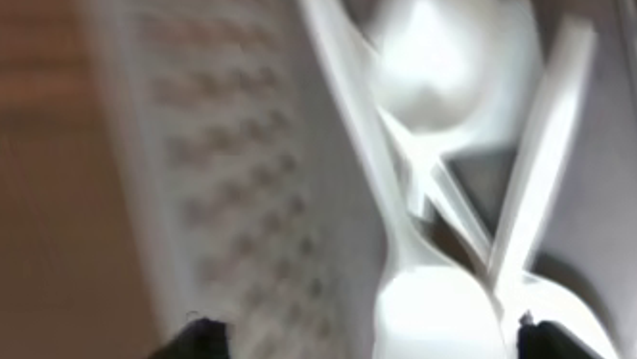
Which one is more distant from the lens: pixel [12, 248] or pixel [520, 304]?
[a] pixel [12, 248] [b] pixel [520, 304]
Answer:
a
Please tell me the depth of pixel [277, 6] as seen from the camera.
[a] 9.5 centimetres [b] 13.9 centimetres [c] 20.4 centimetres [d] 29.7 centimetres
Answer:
c
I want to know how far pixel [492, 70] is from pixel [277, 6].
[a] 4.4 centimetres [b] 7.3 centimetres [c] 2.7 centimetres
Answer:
b
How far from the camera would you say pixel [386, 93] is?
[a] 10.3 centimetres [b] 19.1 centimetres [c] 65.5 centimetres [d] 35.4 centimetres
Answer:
b
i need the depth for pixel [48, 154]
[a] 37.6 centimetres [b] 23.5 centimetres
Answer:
b
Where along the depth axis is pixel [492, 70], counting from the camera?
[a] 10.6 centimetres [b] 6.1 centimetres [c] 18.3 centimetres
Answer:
c
